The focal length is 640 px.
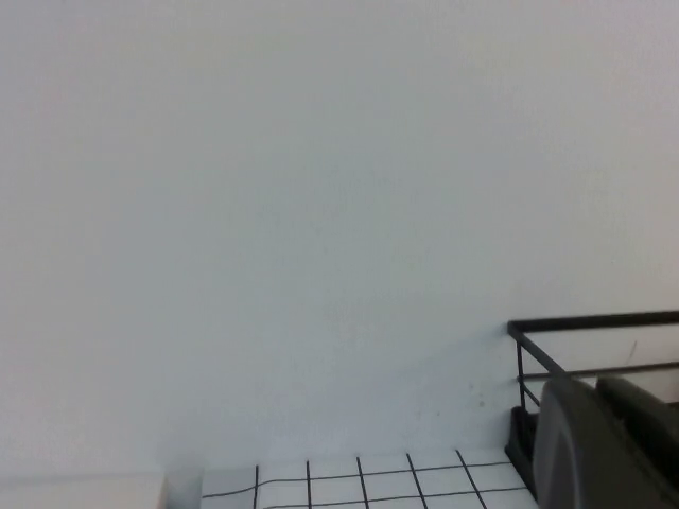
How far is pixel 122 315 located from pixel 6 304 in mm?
92

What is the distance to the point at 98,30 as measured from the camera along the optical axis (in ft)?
1.60

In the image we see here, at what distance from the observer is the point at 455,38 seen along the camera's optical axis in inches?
20.31

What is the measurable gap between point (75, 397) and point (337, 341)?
0.23 metres

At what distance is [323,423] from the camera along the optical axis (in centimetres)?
59.8

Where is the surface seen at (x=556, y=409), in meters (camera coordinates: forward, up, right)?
(0.105, -0.024, 0.035)

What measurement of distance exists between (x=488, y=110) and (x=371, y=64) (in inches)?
4.13

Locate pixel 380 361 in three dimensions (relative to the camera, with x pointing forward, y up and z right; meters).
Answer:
(0.586, -0.091, 0.035)

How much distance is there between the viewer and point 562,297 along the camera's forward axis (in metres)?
0.59

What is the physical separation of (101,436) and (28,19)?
350 mm

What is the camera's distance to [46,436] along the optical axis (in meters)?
0.57

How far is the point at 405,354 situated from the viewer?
0.59 metres

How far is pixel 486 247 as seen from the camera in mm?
567

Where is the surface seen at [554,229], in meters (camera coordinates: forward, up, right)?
(0.569, 0.027, 0.186)

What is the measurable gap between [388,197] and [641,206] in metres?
0.23

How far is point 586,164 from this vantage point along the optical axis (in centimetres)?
55.7

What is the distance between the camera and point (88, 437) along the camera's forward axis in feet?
1.90

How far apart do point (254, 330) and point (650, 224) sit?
364 millimetres
